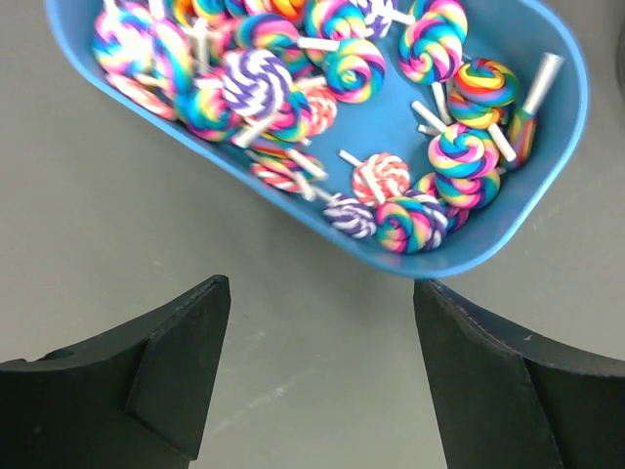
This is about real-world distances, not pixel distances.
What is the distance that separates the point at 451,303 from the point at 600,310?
11.8cm

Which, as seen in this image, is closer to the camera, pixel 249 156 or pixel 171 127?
pixel 171 127

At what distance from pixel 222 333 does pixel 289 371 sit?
0.067m

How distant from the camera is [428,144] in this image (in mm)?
189

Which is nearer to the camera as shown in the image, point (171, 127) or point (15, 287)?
point (171, 127)

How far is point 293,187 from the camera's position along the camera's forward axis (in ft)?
0.593

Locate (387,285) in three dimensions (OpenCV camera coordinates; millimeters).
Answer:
(33, 24, 183)

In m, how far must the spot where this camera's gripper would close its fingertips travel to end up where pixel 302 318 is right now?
0.046

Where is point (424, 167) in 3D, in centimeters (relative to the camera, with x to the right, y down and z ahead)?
(5.3, -3.3, 18.9)

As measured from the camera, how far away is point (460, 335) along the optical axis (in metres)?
0.097

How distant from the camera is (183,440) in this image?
0.101 m

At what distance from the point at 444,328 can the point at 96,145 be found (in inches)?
7.12

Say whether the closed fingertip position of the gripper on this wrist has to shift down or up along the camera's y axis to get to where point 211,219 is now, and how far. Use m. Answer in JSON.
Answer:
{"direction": "up", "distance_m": 0.027}

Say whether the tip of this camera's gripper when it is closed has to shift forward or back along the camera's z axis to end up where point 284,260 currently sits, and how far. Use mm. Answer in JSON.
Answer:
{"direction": "forward", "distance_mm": 37}

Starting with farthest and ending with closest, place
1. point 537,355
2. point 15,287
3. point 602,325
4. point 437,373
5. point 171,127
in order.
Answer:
point 15,287, point 602,325, point 171,127, point 437,373, point 537,355

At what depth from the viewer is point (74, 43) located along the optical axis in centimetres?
14.5

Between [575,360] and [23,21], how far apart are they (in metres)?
0.255

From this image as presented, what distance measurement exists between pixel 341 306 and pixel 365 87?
107 millimetres

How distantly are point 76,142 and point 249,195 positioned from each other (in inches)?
3.61

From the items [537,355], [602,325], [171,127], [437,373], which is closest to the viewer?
[537,355]

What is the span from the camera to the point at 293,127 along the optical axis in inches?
6.87

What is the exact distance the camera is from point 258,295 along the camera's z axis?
19.0 centimetres

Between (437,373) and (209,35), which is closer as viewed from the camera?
(437,373)

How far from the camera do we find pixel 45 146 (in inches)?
7.48

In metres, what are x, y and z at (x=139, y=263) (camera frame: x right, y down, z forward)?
(-0.091, 0.014, 0.193)

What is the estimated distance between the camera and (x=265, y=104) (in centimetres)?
16.3

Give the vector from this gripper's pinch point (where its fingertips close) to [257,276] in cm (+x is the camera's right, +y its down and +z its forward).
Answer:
(-3.1, 0.1, 3.9)
